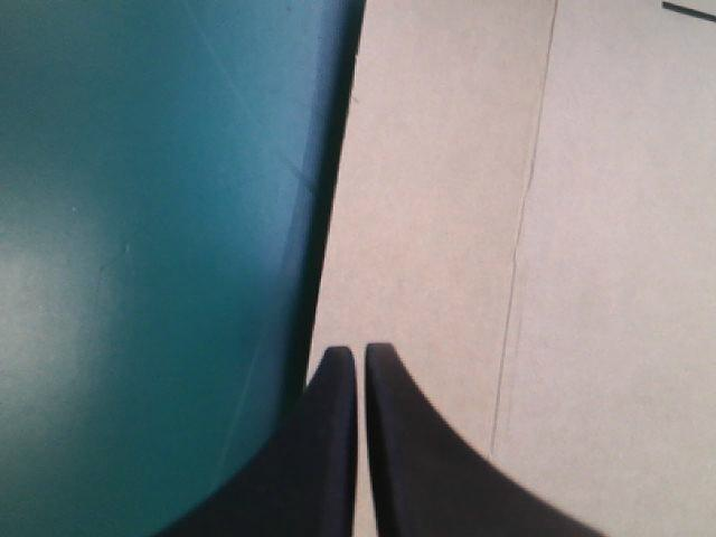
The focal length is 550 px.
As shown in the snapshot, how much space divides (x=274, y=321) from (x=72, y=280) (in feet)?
0.27

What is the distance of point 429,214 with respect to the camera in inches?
9.91

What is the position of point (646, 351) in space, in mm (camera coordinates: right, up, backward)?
(146, -56, -280)

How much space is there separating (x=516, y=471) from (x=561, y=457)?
0.02 metres

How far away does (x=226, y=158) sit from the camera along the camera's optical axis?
234 mm

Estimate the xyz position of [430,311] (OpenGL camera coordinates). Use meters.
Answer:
(0.035, -0.032, -0.252)

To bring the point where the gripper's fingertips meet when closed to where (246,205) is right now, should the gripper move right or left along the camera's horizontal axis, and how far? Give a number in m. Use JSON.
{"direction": "left", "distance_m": 0.047}

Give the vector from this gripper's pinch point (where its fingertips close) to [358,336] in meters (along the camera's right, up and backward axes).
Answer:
(0.001, -0.011, -0.125)

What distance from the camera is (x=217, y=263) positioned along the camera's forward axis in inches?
9.18

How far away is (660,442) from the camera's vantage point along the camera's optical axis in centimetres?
28.2

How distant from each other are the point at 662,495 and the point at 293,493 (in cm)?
28.8

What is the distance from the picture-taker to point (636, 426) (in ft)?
0.91

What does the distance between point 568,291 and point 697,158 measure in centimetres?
9.9

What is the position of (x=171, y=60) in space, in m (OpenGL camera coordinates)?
(-0.075, 0.074, -0.229)

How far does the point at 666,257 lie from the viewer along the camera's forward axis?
282mm

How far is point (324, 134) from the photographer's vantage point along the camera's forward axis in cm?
24.4

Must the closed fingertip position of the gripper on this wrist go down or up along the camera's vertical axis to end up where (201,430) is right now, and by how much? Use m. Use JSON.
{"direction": "down", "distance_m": 0.047}

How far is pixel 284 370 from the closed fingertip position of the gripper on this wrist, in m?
0.13

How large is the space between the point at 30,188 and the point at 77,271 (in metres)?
0.04

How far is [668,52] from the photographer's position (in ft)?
0.92

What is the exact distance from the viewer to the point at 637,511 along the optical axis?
27.9 cm

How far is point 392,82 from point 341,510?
0.694 ft
